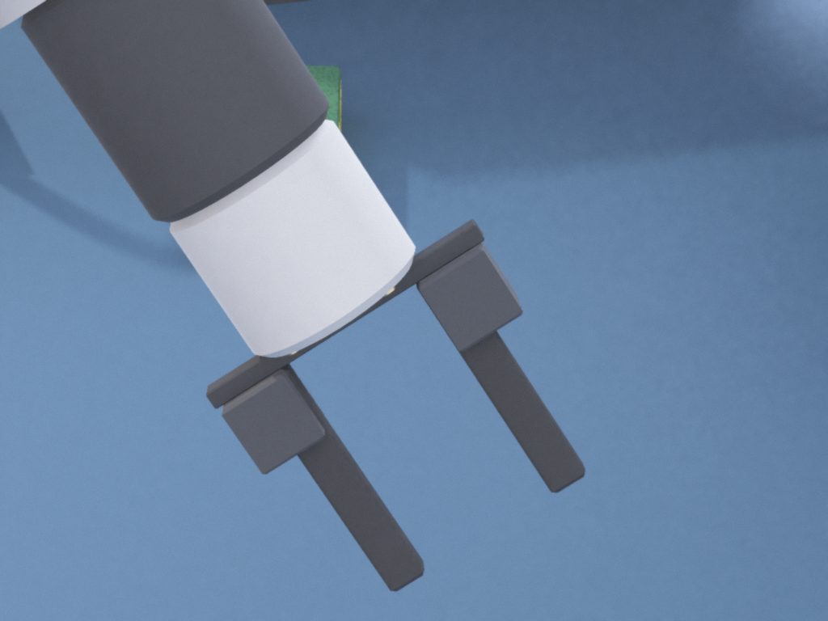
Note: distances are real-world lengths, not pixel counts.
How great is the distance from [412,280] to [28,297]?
0.404 meters

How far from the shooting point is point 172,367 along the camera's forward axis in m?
0.984

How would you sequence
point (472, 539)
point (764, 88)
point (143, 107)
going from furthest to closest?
point (764, 88)
point (472, 539)
point (143, 107)

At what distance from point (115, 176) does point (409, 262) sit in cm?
46.2

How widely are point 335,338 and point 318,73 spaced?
0.167 metres

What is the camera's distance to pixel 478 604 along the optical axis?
0.883 metres

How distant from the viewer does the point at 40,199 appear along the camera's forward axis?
1071mm

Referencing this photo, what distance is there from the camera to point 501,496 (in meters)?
0.926

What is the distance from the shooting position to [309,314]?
24.92 inches

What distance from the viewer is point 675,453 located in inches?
37.22

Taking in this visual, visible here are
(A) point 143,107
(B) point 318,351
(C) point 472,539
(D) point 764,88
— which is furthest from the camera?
(D) point 764,88

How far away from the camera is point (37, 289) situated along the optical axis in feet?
3.353

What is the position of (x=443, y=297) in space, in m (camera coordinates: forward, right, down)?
(0.653, 0.009, -0.004)

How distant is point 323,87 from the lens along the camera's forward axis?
1088 mm

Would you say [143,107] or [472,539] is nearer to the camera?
[143,107]

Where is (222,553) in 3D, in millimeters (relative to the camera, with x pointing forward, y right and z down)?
(902, -80, 102)

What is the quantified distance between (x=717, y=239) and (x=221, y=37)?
48.2cm

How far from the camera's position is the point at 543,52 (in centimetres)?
116.2

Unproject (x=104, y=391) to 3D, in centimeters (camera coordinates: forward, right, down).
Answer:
(97.2, -14.0, 3.7)

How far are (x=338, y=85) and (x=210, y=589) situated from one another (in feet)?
1.015

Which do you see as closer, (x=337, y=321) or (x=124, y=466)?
(x=337, y=321)

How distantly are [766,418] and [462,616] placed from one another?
17.9 cm

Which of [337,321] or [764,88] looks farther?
[764,88]
